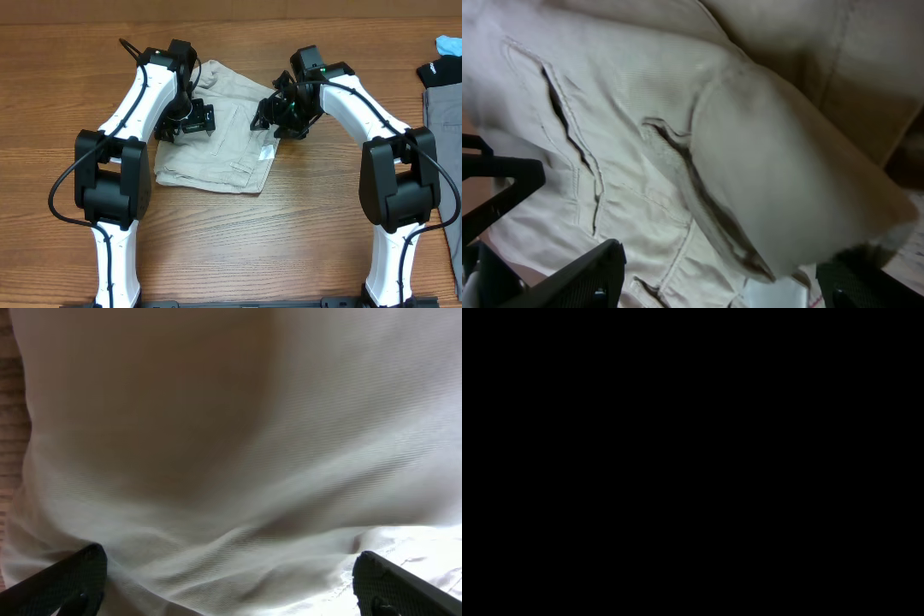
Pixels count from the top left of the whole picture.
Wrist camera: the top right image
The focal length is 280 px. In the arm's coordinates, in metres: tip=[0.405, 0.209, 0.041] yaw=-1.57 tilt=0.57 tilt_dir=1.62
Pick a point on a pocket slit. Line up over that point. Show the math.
Pocket slit: at (564, 120)
Where the gripper would land: (738, 232)
Error right in the picture ≈ -0.110 m
Error up in the picture ≈ 0.024 m
Picture right, in the arm's axes = (cos(yaw), sin(yaw)) = (cos(-1.57), sin(-1.57)) = (0.001, -1.000)
Picture up, in the arm's axes = (-sin(yaw), cos(yaw)) = (1.000, 0.001)
Move = error right × picture right + error up × picture up = -0.110 × (0.001, -1.000) + 0.024 × (1.000, 0.001) = (0.024, 0.110) m
Target = tip + move = (0.405, 0.209) + (0.024, 0.110) = (0.429, 0.319) m
Distance to move = √(0.024² + 0.110²) = 0.113 m
Lined up before the move (within 0.02 m)? 0.113 ≥ 0.02, so no
